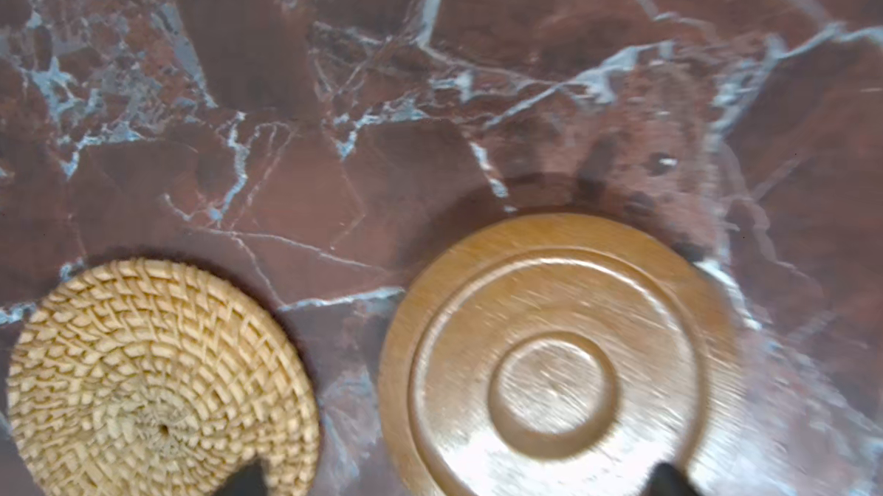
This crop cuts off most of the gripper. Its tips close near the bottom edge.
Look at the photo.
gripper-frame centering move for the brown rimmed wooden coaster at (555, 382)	right 3 centimetres, down 3 centimetres
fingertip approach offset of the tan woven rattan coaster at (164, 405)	6 centimetres
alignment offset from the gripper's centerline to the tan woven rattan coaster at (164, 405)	left 10 centimetres, down 4 centimetres
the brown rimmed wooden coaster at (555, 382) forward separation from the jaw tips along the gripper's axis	5 centimetres
